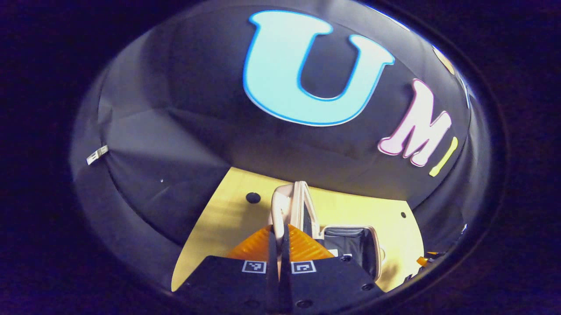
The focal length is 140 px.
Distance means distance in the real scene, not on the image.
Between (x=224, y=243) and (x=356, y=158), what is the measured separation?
487 mm

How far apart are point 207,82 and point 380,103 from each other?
41.6cm

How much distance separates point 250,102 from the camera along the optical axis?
11.61 inches

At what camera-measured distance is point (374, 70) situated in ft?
0.578

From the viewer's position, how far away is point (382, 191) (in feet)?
1.668

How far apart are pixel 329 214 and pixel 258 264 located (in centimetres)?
51.9

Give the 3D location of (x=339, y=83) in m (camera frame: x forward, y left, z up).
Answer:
(0.221, -0.119, 0.174)

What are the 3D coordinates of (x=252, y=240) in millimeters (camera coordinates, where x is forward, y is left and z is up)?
(103, 24, -80)

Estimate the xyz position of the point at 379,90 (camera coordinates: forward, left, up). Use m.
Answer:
(0.210, -0.216, 0.173)

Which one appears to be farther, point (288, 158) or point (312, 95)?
point (288, 158)

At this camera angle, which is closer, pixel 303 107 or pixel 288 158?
pixel 303 107

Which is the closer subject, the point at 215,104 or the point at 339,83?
the point at 339,83

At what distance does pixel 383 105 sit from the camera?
0.236 m

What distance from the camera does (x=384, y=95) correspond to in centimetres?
21.6

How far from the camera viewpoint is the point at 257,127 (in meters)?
0.345

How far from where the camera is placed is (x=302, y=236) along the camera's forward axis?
11.0 centimetres

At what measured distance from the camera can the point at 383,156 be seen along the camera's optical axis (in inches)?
14.08

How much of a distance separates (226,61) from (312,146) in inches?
12.89

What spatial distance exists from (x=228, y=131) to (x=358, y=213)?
0.636 m

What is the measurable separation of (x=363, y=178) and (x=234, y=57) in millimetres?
572

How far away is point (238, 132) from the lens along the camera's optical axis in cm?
36.5
